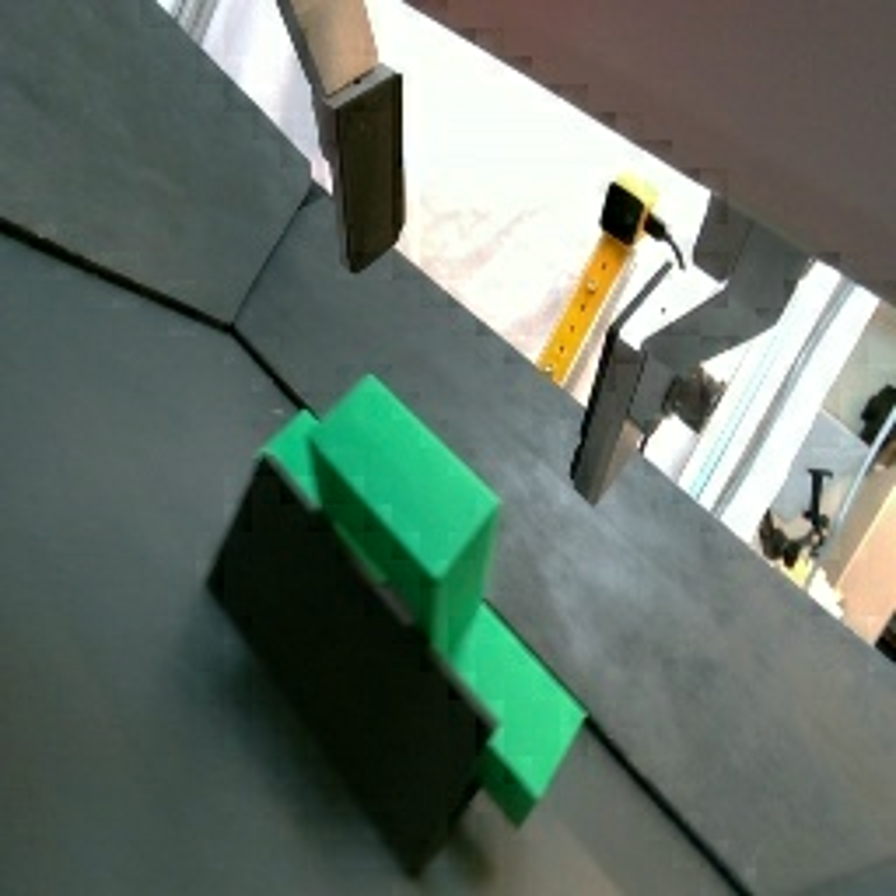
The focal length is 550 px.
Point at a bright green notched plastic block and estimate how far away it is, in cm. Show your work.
Position in the image: (421, 516)
Endpoints: (362, 550), (465, 466)
Span in the image = √((465 − 362)² + (550 − 466)²) = 133 px
True span ≈ 4.3 cm
Distance from the camera = focal length × true span ÷ span in the image = 550 × 4.3 ÷ 133 = 17.8 cm
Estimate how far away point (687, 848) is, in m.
0.341
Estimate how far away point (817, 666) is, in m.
0.411
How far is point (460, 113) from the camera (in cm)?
68.3
